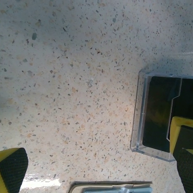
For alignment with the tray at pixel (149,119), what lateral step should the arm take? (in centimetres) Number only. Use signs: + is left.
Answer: -6.1
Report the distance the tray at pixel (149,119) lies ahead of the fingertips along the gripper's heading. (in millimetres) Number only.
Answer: 106
